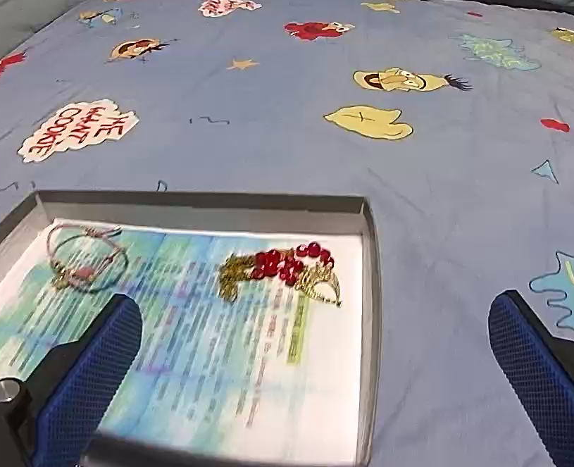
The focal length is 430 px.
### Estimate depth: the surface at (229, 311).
Roughly 27.6 centimetres from the viewpoint.

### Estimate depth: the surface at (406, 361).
Roughly 23.7 centimetres from the viewpoint.

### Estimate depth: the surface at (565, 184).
Roughly 35.0 centimetres from the viewpoint.

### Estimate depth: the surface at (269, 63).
Roughly 62.1 centimetres from the viewpoint.

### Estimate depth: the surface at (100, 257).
Roughly 32.2 centimetres from the viewpoint.

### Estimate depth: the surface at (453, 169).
Roughly 38.1 centimetres from the viewpoint.

